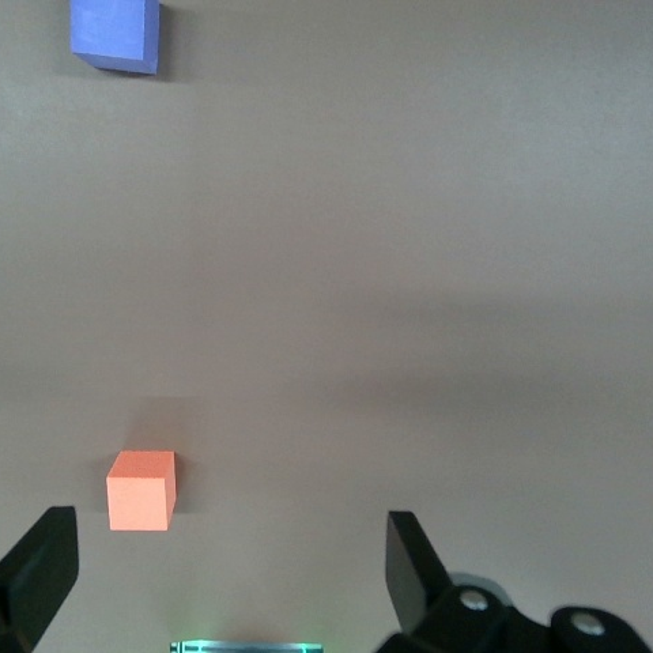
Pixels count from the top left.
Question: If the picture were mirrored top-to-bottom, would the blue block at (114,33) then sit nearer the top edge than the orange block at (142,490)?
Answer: no

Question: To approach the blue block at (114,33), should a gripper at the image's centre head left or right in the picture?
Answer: left

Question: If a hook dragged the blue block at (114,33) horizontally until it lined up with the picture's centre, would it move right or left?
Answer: right

